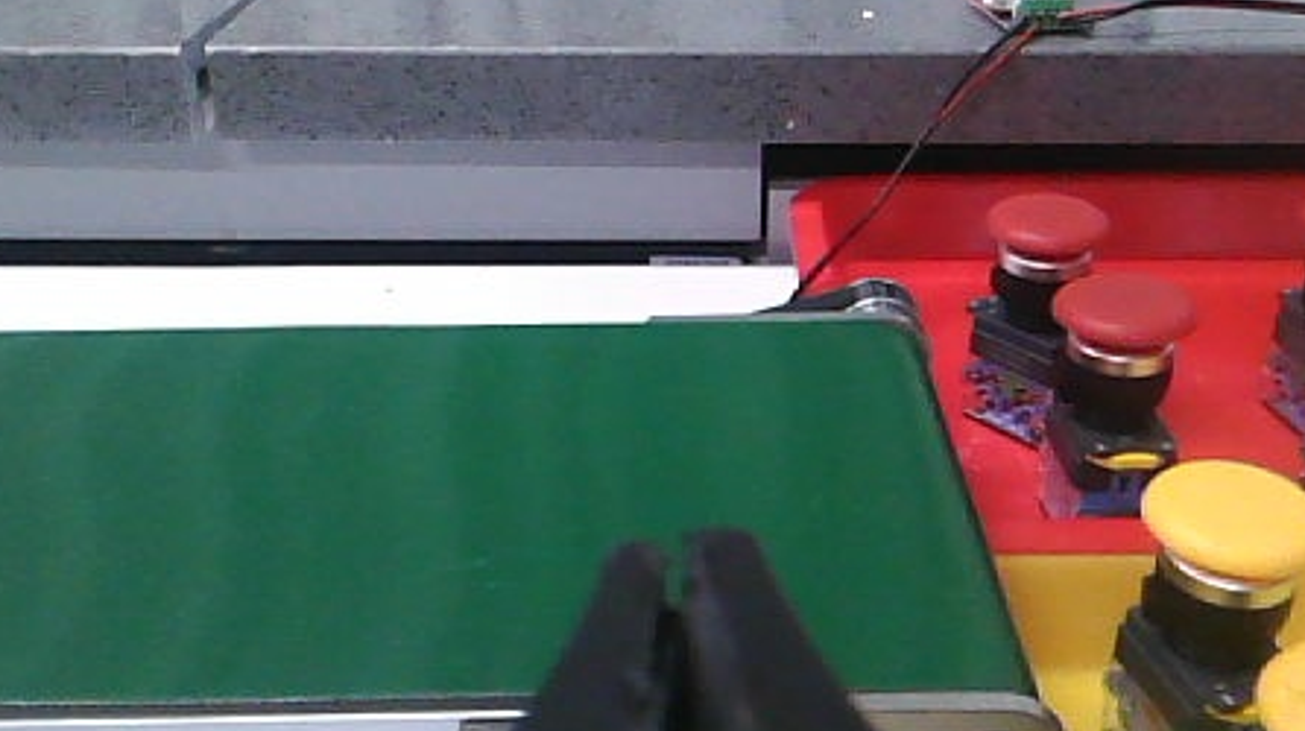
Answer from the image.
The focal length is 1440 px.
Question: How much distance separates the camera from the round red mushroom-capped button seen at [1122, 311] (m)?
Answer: 0.397 metres

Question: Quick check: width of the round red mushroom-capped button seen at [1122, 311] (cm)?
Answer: 3.7 centimetres

